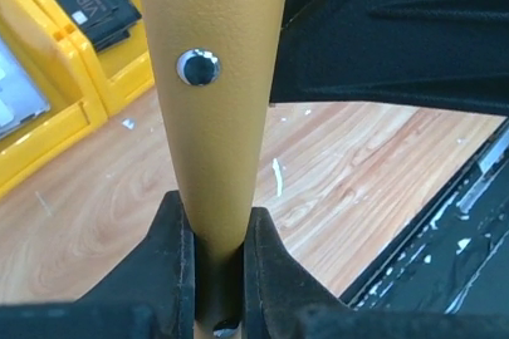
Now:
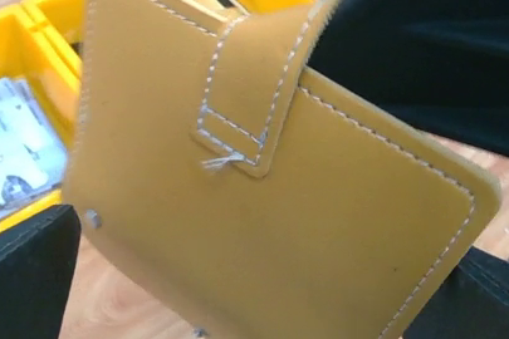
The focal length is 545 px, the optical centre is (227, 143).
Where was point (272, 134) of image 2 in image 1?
moved
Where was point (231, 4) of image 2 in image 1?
out of view
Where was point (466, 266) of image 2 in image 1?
on the gripper
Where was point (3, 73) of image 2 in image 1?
out of view
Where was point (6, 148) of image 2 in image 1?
out of view
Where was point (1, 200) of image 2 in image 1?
out of view
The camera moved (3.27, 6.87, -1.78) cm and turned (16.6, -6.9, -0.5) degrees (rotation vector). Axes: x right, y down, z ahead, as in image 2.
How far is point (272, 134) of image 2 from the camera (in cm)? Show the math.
Match in image 1: it moved, so can't triangulate
Depth by eye ≈ 10.8 cm
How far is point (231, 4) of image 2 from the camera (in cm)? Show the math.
Match in image 1: out of view, so can't triangulate
Depth by eye ≈ 59.8 cm
